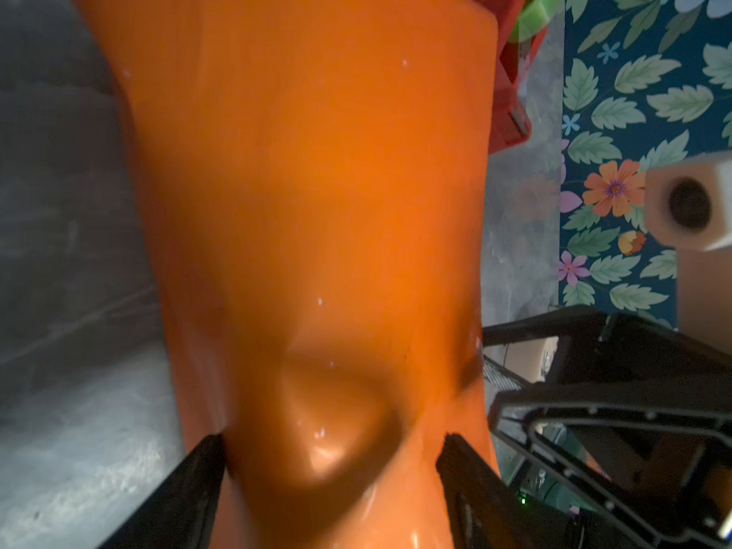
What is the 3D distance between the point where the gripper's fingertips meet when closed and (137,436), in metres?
0.09

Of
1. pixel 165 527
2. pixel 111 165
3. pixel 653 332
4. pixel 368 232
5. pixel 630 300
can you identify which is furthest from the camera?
pixel 630 300

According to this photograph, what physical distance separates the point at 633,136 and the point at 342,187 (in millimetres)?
666

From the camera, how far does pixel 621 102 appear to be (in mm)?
549

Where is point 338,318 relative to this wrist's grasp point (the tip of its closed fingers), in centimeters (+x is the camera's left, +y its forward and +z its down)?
(-0.2, -0.9, -4.1)

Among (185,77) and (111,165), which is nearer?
(185,77)

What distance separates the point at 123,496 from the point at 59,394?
4.7 centimetres

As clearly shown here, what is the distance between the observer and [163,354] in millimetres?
122

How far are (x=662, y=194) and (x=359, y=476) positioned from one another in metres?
0.16

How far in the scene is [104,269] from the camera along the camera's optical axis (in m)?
0.11

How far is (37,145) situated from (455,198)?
14.3 centimetres

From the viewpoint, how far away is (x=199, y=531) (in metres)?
0.07

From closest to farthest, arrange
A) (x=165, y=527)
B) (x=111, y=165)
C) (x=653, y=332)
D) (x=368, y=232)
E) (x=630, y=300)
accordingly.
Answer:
1. (x=165, y=527)
2. (x=368, y=232)
3. (x=111, y=165)
4. (x=653, y=332)
5. (x=630, y=300)

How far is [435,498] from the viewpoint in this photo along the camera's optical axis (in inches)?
4.34

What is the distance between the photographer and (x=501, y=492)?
72mm

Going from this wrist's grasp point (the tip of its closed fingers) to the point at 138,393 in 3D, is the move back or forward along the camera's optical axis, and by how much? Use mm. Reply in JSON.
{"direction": "forward", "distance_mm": 23}

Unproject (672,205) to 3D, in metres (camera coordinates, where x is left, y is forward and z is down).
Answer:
(-0.123, 0.137, -0.026)

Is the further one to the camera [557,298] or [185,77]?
[557,298]

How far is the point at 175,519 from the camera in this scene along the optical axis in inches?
2.41

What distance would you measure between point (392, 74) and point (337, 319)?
6.6 cm

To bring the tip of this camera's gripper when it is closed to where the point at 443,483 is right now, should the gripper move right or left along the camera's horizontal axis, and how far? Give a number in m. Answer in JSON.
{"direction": "right", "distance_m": 0.033}

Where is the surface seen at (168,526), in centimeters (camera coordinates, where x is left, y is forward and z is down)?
(4.1, 5.9, 4.9)

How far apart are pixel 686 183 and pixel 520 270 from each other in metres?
0.34

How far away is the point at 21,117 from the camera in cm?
8.9

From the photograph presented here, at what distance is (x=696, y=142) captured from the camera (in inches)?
19.86

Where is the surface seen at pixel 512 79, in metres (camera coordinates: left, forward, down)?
(-0.106, 0.238, -0.133)

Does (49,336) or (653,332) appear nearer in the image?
(49,336)
